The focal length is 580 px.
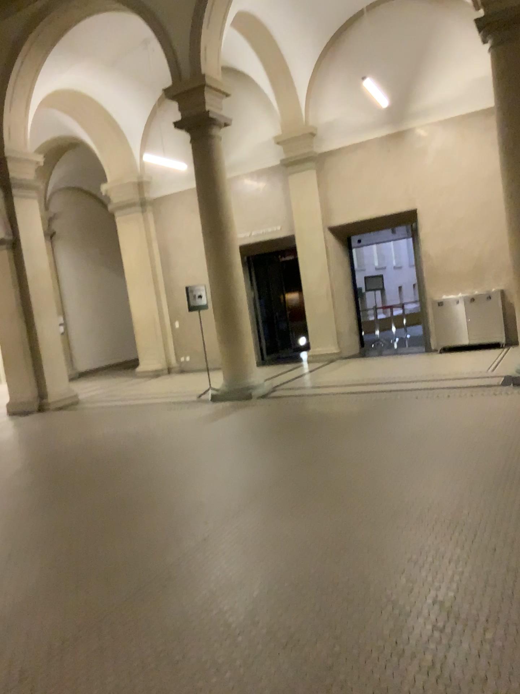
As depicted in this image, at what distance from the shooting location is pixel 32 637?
8.86 ft

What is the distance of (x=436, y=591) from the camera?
2.62 metres

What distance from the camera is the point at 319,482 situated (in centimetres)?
428

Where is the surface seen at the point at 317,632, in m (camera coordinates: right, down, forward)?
(0.24, 1.22, 2.43)

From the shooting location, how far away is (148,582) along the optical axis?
3074 millimetres

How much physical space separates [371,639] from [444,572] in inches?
25.1

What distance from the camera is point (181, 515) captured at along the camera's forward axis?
399cm

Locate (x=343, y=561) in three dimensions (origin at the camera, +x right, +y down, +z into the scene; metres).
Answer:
(0.44, 1.15, 3.02)

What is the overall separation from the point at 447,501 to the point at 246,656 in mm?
1774

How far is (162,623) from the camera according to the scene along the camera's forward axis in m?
2.66

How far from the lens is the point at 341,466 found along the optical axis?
4582 millimetres

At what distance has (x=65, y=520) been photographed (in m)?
4.22

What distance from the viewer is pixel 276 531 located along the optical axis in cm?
351

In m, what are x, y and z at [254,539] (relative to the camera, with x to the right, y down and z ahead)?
(-0.02, 1.18, 3.43)
